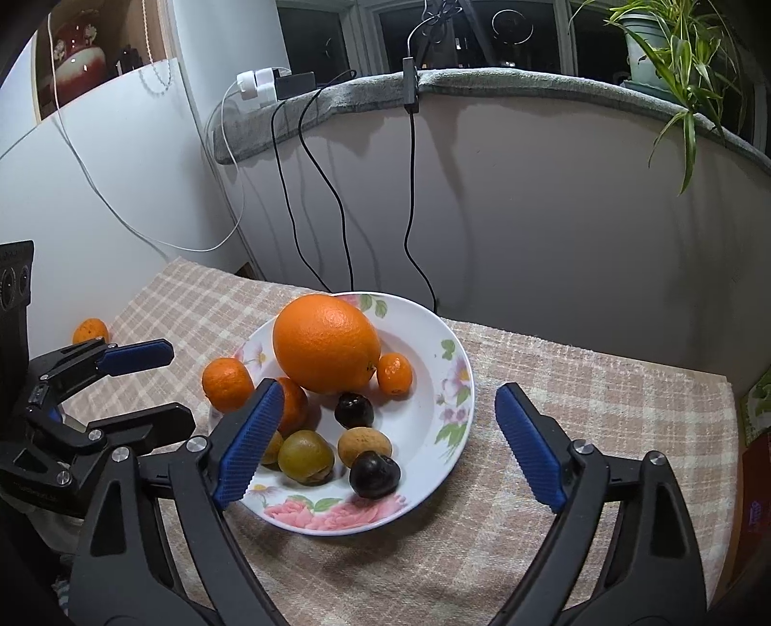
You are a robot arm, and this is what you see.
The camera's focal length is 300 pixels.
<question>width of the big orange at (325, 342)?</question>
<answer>7.1cm.</answer>
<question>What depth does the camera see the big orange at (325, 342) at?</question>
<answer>16.6cm.</answer>
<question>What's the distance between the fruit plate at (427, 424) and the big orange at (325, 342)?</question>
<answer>7.6cm.</answer>
